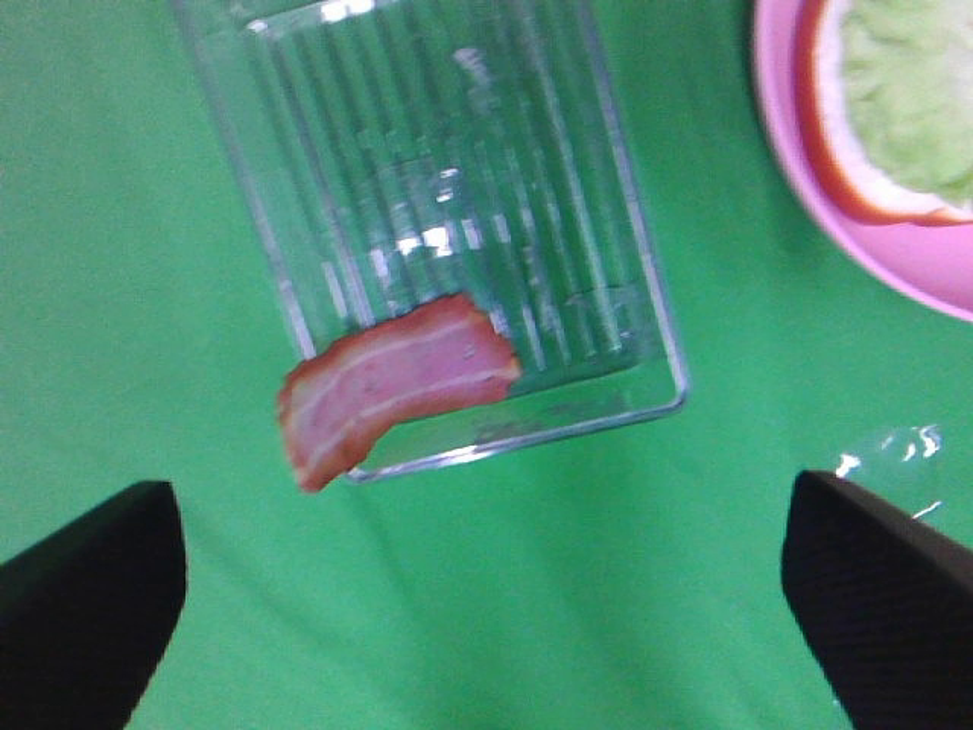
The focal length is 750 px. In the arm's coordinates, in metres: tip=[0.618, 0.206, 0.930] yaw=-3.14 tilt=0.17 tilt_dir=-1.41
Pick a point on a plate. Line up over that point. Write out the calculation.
Plate: at (923, 262)
Where the gripper would land: (487, 318)
Gap right in the image ≈ 0.166 m
Gap up in the image ≈ 0.028 m
Image right, in the arm's axes = (cos(yaw), sin(yaw)) = (cos(-3.14), sin(-3.14)) = (-1.000, -0.002)
Image up, in the arm's axes = (-sin(yaw), cos(yaw)) = (0.002, -1.000)
Move = gap right · image right + gap up · image up = 0.166 · (-1.000, -0.002) + 0.028 · (0.002, -1.000) = (-0.166, -0.028) m
Target = tip + move = (0.618, 0.206) + (-0.166, -0.028) = (0.452, 0.178) m
Distance to move = √((-0.166)² + (-0.028)²) = 0.168 m
Lined up before moving (within 0.02 m)? 0.168 ≥ 0.02, so no
